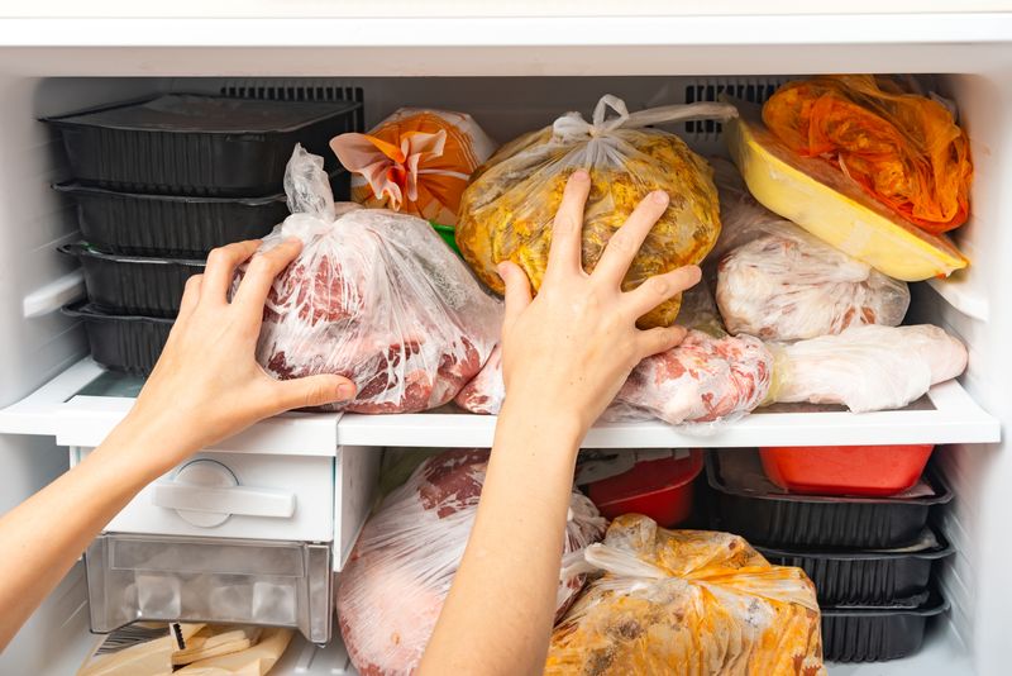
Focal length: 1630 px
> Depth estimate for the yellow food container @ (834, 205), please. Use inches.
40.5 in.
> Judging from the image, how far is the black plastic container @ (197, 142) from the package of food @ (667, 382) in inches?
13.0 in.
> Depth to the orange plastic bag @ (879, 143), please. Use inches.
41.2 in.
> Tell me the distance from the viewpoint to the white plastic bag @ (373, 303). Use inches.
39.2 in.
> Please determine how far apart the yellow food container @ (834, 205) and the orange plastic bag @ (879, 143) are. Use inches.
2.2 in.
